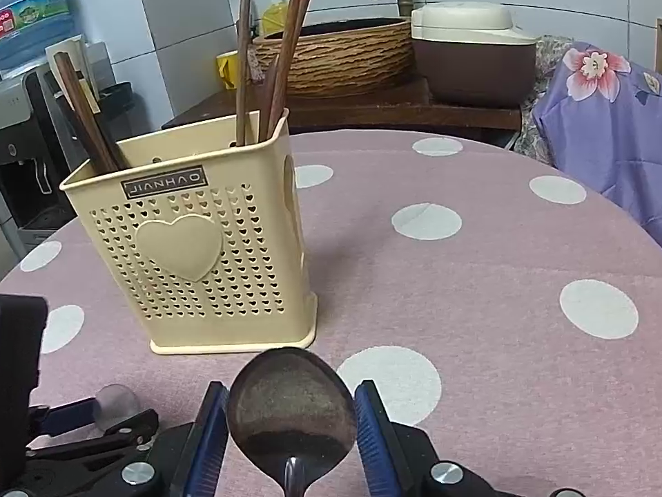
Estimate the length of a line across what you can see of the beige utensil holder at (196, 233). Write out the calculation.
Real size ≈ 16.8 cm
Opposite edges: (169, 129), (206, 353)
Size in pixels = √((206 - 169)² + (353 - 129)²) = 227 px
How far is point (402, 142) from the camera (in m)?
0.575
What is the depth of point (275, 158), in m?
0.219
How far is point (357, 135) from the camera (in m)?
0.622
